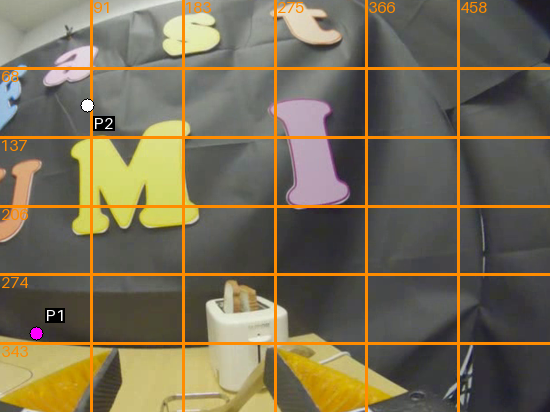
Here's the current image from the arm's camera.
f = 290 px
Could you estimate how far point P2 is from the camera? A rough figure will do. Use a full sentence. Along the camera's viewing axis, point P2 is 29 in out.
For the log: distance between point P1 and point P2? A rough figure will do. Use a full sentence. From point P1 to point P2 it is 33 in.
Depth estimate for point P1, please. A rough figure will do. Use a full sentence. The distance between the lens and point P1 is 21 in.
